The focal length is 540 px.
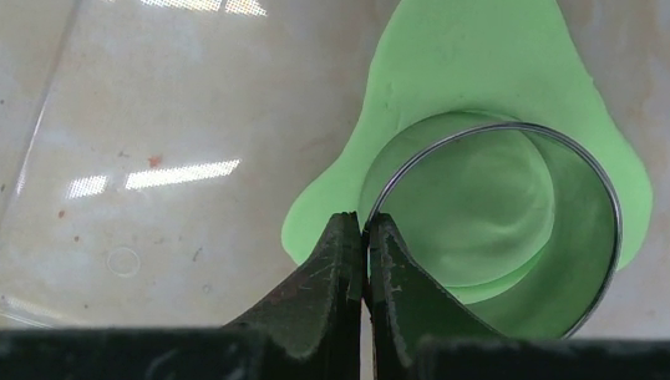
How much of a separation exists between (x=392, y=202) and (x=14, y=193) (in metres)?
0.12

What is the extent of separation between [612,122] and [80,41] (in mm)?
170

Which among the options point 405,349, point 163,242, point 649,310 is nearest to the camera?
point 405,349

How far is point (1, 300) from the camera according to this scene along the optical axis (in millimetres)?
186

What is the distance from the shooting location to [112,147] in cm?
17.1

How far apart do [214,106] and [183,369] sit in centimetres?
14.1

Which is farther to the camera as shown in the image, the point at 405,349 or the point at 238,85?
the point at 238,85

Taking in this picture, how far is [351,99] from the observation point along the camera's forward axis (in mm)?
169

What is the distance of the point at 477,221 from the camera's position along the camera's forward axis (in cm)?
16.3

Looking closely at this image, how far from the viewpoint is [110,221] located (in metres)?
0.18

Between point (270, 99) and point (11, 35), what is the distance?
75mm

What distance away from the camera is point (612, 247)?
0.14 meters

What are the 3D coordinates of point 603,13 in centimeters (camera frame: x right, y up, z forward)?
(8.7, 5.7, 16.3)

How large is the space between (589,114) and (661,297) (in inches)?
3.37

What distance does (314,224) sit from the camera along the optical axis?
17.9cm

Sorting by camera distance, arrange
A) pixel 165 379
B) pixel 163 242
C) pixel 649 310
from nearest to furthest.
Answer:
pixel 165 379, pixel 163 242, pixel 649 310

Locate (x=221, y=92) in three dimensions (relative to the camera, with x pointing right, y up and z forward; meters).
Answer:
(-0.034, 0.030, 0.167)

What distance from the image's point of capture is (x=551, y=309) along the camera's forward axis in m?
0.15

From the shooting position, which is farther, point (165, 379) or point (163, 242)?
point (163, 242)

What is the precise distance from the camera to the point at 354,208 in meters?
0.17

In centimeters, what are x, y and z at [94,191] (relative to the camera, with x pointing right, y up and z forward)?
(-7.5, 0.0, 17.5)

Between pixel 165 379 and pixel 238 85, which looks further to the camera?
pixel 238 85
